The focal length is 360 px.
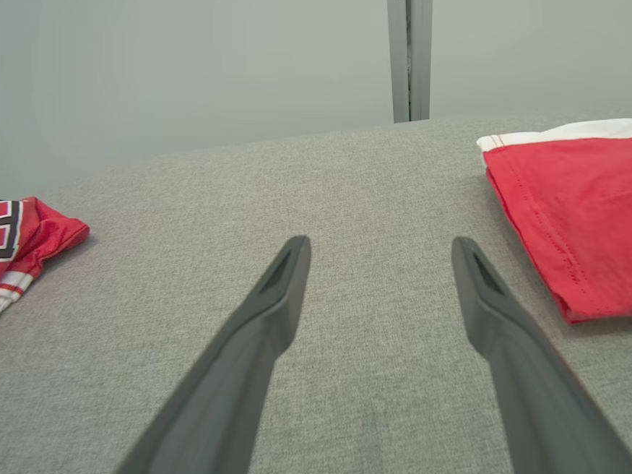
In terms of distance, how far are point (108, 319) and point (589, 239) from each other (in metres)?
0.28

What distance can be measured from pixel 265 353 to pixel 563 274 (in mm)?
159

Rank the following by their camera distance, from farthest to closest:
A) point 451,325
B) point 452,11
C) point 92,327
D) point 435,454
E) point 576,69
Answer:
point 576,69
point 452,11
point 92,327
point 451,325
point 435,454

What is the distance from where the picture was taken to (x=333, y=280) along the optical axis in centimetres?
21.6

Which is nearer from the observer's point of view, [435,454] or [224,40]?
[435,454]

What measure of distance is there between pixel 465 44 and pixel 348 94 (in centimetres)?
23.2

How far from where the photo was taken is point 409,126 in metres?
0.39

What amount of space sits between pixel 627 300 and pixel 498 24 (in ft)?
2.05

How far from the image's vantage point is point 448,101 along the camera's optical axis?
0.66 metres

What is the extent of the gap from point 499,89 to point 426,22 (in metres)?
0.20

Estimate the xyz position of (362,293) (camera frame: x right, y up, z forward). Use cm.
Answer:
(2.7, -3.3, 20.4)

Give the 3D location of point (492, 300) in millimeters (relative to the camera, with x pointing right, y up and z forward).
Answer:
(40, -15, 76)

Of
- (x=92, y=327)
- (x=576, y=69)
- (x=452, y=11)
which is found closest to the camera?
(x=92, y=327)

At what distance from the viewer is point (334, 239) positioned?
0.24 meters

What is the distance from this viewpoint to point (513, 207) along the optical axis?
195 millimetres

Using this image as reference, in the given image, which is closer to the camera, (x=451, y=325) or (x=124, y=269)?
(x=451, y=325)

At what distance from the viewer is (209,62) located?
2.035 ft

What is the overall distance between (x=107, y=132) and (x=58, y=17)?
0.19m

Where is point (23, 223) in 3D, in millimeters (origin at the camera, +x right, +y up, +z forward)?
(-200, 9, 268)

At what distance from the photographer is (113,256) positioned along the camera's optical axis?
10.91 inches

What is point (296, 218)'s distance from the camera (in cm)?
27.0

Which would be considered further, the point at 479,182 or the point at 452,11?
the point at 452,11

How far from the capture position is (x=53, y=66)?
0.62m
